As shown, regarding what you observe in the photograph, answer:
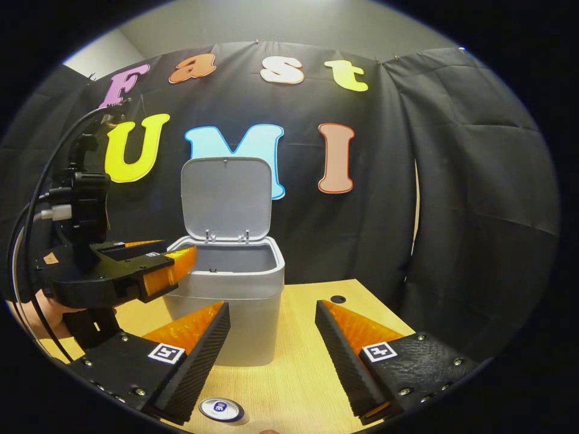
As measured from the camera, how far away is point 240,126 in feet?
1.874

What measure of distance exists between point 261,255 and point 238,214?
113mm

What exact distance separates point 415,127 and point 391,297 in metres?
0.937

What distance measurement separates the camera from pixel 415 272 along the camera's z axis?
66.6 cm

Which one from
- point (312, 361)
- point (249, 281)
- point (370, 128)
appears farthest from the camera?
point (370, 128)

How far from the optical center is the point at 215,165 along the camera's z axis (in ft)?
1.146

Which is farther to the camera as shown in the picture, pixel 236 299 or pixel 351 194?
pixel 351 194

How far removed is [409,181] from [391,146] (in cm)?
18.2

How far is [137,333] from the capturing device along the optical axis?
264mm

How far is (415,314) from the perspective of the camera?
58.7 centimetres

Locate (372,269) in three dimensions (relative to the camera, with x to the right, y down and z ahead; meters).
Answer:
(0.378, 0.260, 0.778)

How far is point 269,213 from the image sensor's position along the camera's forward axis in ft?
1.309

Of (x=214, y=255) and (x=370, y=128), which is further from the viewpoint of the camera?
(x=370, y=128)

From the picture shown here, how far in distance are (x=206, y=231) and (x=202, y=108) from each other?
526 mm

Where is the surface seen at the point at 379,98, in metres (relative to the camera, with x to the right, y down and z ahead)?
(0.440, -0.631, 0.661)

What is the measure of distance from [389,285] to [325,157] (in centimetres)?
74.7

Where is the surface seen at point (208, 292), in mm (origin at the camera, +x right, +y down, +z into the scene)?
(-99, 107, 207)

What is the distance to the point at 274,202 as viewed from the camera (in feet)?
2.107

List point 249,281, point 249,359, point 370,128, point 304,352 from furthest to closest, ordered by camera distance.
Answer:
point 370,128 > point 304,352 > point 249,359 > point 249,281

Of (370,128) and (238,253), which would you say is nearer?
(238,253)

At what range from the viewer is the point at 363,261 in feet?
2.522

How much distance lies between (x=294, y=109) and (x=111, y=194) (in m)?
0.793

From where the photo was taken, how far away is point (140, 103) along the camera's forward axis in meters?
0.465
